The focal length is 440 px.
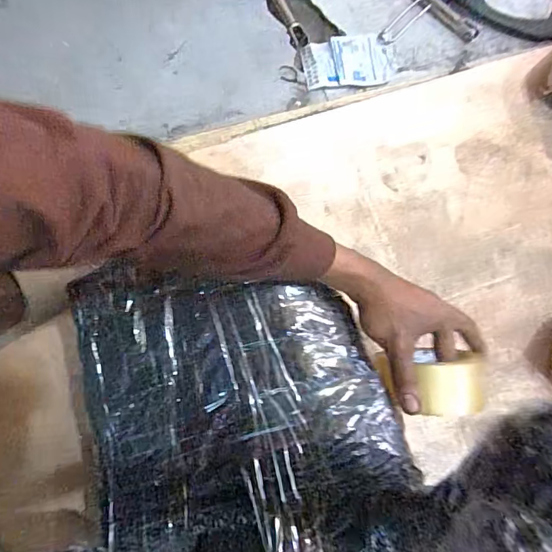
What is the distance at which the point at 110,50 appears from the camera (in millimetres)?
824

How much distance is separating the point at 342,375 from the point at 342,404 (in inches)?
1.00

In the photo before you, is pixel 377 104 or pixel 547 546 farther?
pixel 377 104

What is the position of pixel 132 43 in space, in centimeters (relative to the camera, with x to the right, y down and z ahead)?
(-27.9, -45.1, 81.4)

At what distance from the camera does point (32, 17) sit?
0.840 meters

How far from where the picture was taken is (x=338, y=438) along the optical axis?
39.3 cm

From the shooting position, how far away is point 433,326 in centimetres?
42.1

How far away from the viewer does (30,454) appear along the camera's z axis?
0.577 meters

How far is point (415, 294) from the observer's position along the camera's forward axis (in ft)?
1.371

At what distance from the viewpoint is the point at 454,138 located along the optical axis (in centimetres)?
76.3

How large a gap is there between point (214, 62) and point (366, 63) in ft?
0.945

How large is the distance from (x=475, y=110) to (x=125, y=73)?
25.32 inches

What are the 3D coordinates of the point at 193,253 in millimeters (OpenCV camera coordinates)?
(-62, -17, 316)

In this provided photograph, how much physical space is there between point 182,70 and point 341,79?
297 millimetres

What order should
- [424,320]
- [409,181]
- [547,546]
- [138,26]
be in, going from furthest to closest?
1. [138,26]
2. [409,181]
3. [424,320]
4. [547,546]

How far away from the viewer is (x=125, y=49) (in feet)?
2.646

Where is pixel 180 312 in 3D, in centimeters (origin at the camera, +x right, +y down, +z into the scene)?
(-9.8, 3.7, 43.1)

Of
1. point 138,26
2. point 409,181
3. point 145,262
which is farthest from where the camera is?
point 138,26

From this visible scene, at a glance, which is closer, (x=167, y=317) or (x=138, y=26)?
(x=167, y=317)

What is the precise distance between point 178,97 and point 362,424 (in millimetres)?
650

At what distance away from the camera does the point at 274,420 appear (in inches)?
15.84

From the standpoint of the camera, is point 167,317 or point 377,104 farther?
point 377,104

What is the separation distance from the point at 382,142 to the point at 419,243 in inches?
7.21
